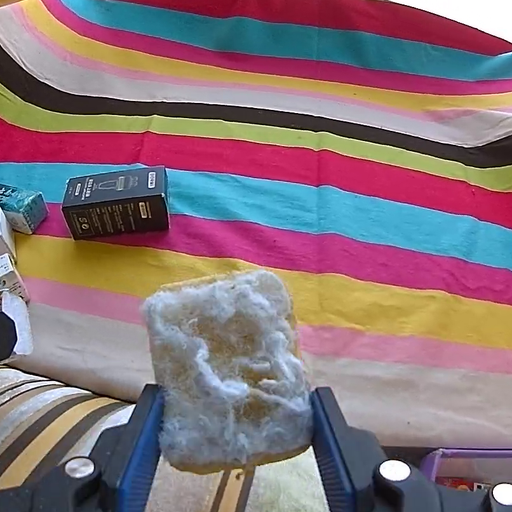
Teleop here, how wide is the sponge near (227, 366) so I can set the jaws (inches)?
1.7in
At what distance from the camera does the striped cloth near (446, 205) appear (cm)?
35.0cm
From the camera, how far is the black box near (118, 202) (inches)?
11.0in
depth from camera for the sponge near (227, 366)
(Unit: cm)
11.2cm
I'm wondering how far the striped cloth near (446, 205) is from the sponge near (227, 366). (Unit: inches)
13.3in
